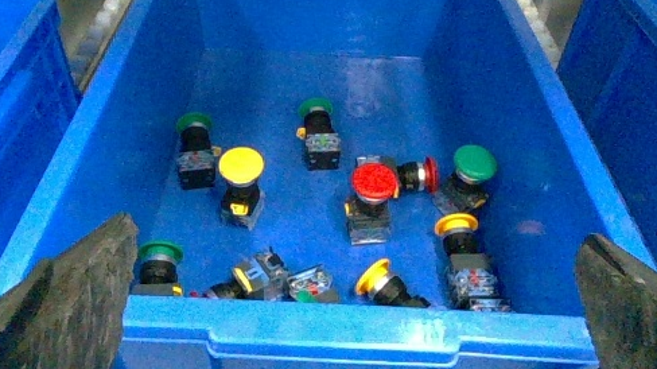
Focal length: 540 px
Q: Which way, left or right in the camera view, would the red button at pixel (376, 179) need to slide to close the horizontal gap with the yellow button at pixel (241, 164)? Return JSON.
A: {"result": "left"}
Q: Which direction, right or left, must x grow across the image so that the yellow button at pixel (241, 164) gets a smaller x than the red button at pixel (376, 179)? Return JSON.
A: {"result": "right"}
